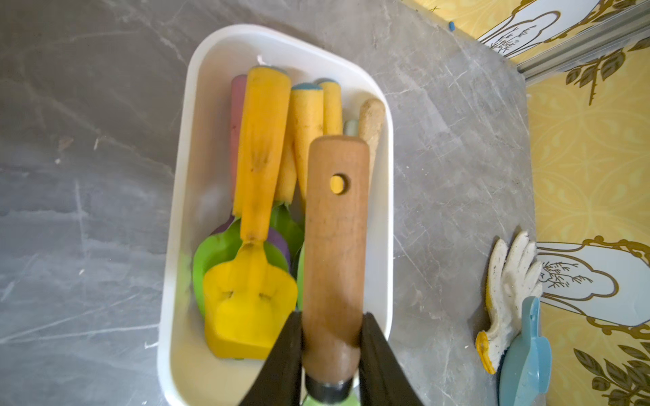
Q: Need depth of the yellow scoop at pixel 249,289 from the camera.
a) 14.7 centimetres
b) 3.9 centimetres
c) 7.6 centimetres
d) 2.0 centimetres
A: a
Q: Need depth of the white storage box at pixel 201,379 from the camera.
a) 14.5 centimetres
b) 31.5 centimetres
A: a
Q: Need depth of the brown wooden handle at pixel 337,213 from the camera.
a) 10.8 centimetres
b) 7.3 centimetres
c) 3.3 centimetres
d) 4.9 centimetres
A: b
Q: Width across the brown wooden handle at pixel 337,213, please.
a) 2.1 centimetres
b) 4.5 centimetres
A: a
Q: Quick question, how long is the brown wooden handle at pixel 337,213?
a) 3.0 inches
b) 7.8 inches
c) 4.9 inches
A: a
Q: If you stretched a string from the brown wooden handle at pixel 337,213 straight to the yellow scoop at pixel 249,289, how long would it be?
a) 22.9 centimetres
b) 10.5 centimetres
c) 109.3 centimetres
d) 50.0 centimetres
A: b
